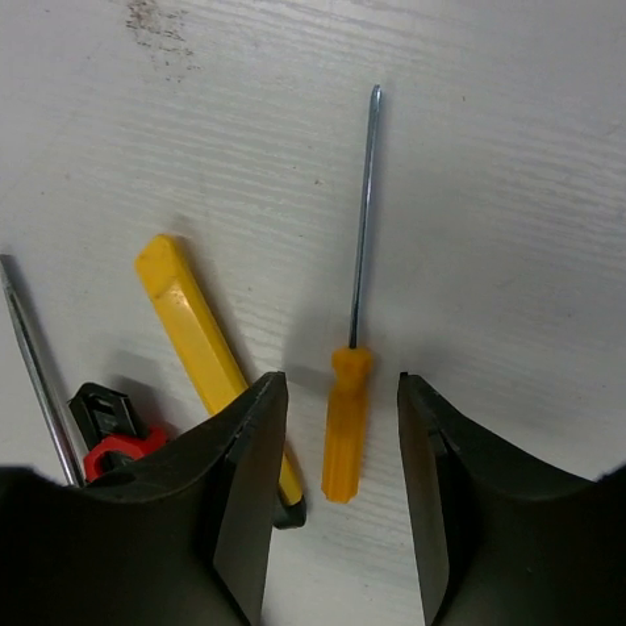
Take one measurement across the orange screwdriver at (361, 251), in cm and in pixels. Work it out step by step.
Physical size ~ 11.8 cm
Endpoints: (339, 503), (377, 86)
Apparent size = sqrt((377 - 339)**2 + (503 - 86)**2) = 419 px
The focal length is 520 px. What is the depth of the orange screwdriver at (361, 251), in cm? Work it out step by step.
Distance from the camera = focal length * physical size / apparent size = 520 * 11.8 / 419 = 14.6 cm
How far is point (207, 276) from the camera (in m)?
0.146
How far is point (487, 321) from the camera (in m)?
0.142
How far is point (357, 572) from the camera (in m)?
0.178
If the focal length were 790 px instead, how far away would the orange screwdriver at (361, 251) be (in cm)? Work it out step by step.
Distance from the camera = focal length * physical size / apparent size = 790 * 11.8 / 419 = 22.2 cm
